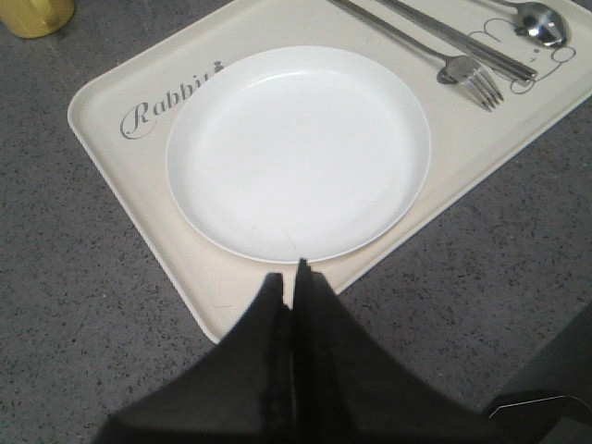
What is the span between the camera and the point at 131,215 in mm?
308

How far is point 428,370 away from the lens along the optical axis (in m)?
0.25

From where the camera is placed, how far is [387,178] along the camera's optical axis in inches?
12.33

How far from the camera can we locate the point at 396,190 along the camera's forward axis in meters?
0.31

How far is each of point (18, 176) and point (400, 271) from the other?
0.963 ft

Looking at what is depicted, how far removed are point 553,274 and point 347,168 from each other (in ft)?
0.47

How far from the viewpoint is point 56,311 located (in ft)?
0.96

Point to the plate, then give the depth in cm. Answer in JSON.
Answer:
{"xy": [298, 153], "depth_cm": 33.2}

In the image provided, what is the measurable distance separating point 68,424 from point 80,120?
22.2 centimetres

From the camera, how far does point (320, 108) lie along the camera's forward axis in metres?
0.35

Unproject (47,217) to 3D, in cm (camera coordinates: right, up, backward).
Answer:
(-17.9, -1.2, -32.9)

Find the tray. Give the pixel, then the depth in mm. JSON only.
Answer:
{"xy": [121, 139], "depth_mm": 357}

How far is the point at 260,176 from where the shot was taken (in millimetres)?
325

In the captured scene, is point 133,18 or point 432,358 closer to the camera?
point 432,358

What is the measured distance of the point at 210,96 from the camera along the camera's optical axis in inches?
13.82

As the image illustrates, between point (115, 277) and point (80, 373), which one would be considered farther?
point (115, 277)

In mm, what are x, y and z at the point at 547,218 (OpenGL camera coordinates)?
(158, -11, -288)

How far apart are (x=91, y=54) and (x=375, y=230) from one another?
305mm

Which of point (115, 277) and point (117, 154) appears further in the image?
point (117, 154)
